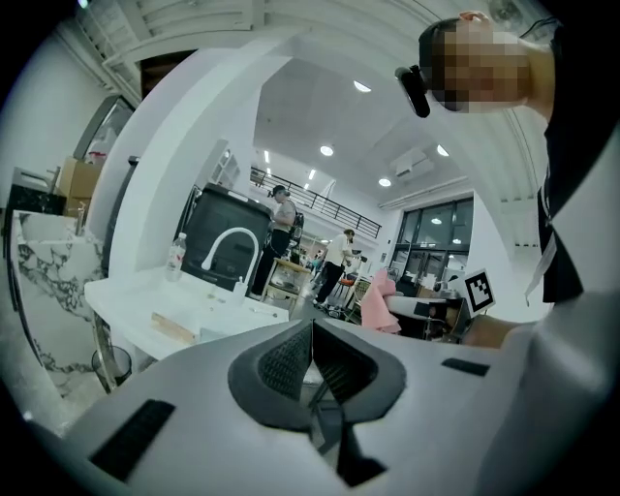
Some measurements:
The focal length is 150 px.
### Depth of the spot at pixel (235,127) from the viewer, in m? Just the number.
1.89

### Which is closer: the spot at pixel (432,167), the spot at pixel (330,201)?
spot at pixel (432,167)

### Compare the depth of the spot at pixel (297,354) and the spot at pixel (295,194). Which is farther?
spot at pixel (295,194)

